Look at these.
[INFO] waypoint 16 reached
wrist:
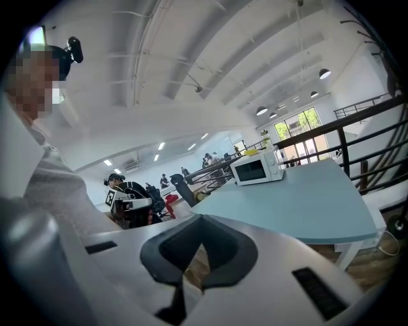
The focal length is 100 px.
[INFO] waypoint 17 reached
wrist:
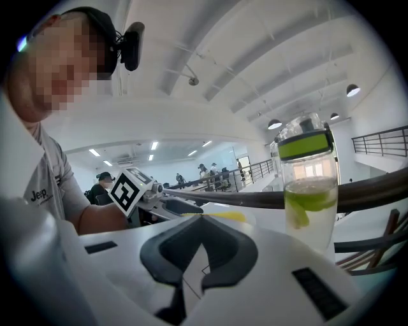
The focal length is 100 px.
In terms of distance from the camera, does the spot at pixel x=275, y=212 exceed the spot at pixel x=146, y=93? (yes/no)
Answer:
No.
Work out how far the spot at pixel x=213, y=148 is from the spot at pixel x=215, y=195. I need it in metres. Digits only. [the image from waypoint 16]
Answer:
5.68
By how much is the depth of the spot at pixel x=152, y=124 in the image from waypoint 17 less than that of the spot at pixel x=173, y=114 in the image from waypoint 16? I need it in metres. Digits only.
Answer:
0.73
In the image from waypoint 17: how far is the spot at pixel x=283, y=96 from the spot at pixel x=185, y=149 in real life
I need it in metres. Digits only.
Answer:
6.11
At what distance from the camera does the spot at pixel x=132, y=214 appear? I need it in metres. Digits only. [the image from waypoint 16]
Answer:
0.25
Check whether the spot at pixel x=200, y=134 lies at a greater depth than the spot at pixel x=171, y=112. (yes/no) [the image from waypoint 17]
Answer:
Yes.
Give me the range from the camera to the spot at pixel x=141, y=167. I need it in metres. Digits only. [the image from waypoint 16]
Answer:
5.92
